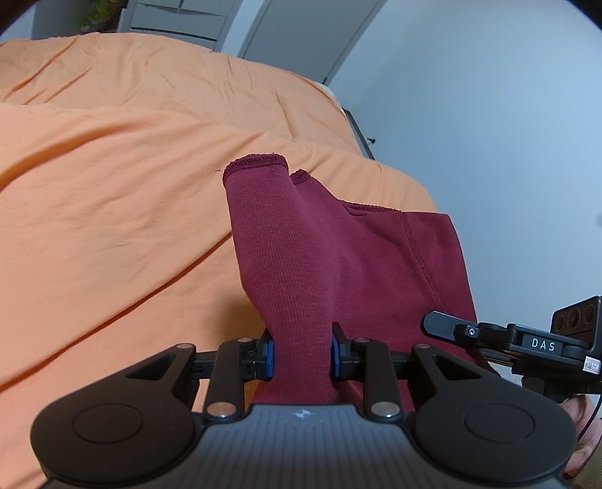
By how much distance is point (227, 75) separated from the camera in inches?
35.29

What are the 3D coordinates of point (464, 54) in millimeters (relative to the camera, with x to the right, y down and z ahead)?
(1055, -1362, 1248)

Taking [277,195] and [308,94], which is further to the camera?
[308,94]

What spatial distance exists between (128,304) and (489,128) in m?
1.776

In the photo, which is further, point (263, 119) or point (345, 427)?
point (263, 119)

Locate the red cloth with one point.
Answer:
[339,263]

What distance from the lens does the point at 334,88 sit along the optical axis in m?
2.301

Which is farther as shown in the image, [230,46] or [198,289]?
[230,46]

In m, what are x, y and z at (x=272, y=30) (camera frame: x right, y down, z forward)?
(-0.248, -1.906, 1.742)

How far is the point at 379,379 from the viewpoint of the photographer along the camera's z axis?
0.078 meters

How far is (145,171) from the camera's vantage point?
1.220ft

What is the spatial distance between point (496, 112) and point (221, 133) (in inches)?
60.72

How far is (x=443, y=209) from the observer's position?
161.6 centimetres

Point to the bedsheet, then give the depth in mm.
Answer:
[113, 207], 320 mm

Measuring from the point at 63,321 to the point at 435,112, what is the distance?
6.863 feet

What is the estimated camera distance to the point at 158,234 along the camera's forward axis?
0.333m

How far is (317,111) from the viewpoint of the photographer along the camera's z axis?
102.4 cm

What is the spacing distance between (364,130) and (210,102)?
1.875m

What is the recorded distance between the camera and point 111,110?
38.3 cm
